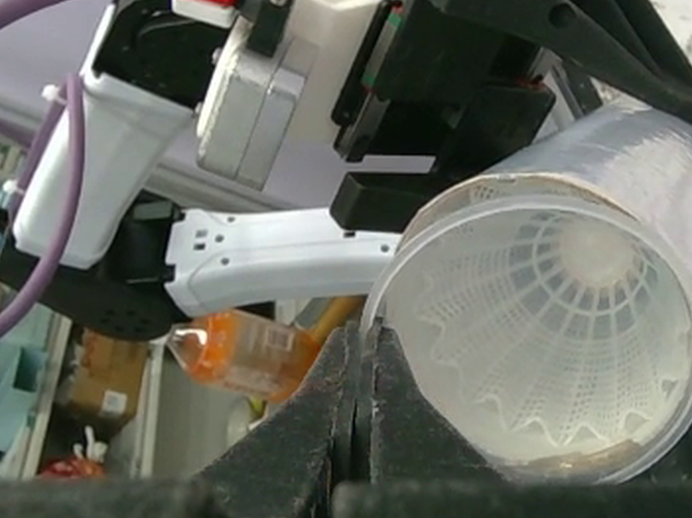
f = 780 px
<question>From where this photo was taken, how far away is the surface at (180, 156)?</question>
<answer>30.5 inches</answer>
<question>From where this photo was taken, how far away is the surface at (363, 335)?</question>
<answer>5.4 inches</answer>
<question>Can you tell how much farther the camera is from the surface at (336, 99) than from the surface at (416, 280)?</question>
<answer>4.6 inches</answer>
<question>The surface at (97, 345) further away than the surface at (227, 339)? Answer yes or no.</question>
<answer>Yes</answer>
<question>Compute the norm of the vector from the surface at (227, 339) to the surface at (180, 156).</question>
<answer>8.9 inches</answer>
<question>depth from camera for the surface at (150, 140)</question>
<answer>15.9 inches</answer>
